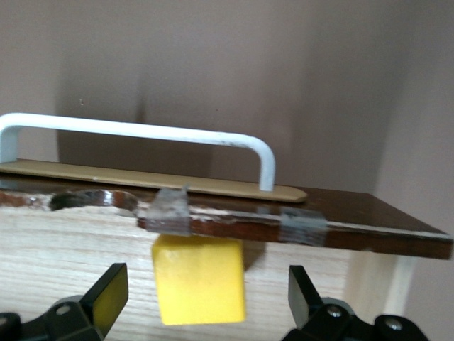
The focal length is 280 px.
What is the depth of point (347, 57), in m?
0.27
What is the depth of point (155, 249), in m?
0.14
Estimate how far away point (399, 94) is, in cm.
27.6
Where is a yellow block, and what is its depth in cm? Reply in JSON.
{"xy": [197, 269], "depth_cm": 14.3}
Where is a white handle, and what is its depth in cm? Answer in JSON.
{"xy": [11, 122], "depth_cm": 15.5}
